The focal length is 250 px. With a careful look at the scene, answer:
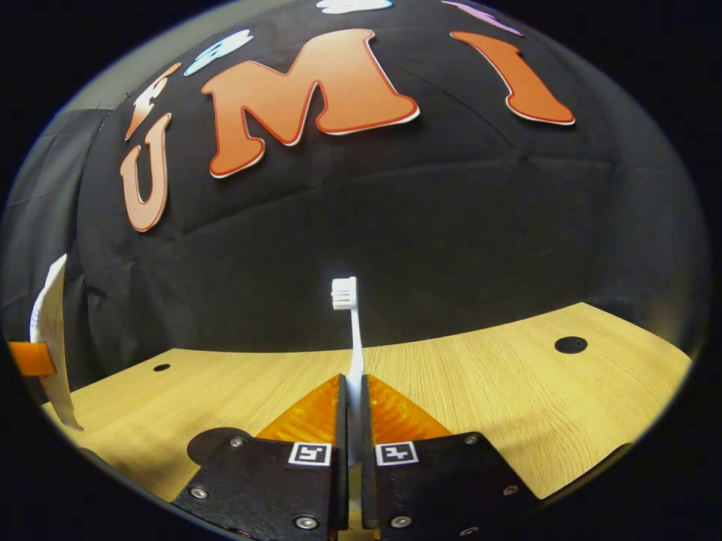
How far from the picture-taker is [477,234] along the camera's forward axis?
32.0cm

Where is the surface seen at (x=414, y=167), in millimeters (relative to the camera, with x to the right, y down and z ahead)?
(75, -163, 302)

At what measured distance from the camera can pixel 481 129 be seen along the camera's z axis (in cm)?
26.5

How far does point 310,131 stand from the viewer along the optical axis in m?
0.30

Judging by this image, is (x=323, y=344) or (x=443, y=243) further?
(x=323, y=344)

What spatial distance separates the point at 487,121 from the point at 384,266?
309mm

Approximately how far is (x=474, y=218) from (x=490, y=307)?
16.6 centimetres

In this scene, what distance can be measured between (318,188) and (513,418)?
403 mm

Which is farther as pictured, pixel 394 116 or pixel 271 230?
pixel 271 230

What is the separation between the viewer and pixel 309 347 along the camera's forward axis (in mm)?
431

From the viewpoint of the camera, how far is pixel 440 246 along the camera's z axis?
0.33 m

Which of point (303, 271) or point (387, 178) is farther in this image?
point (303, 271)

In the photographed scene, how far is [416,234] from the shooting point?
33.4cm

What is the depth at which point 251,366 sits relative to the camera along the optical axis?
1.314 feet

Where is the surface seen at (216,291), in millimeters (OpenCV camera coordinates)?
(-289, 46, 422)

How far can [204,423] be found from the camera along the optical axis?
210 mm

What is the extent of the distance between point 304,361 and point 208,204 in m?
0.37

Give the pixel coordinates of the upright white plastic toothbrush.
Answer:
(353, 338)
